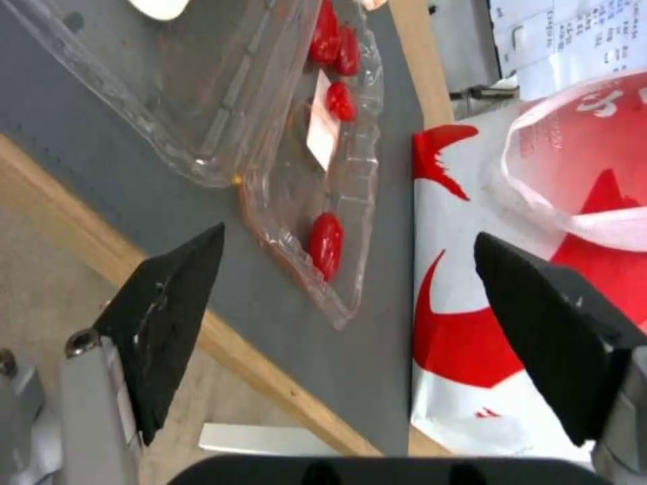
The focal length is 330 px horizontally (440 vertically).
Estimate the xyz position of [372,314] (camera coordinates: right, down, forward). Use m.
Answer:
(0.042, 0.045, 0.279)

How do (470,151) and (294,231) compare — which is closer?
(294,231)

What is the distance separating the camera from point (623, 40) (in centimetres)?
244.9

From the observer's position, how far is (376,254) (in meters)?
0.30

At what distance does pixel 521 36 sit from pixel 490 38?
293 mm

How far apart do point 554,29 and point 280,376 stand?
3300 mm

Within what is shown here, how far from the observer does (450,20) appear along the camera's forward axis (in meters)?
2.87

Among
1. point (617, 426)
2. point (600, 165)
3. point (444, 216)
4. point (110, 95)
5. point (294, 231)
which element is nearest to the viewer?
point (617, 426)

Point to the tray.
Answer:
(283,135)

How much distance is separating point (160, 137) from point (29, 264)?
28.77 inches

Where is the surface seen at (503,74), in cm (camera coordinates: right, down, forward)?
(159.1, -112.9, 286.4)

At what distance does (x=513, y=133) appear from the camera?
324mm

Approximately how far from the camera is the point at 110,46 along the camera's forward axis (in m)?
0.12

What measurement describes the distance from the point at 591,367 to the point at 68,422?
0.11 metres

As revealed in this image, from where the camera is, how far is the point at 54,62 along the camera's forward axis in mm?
102

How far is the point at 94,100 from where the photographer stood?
0.11m

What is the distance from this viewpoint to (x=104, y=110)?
0.11 meters

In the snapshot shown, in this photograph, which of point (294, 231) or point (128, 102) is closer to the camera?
point (128, 102)
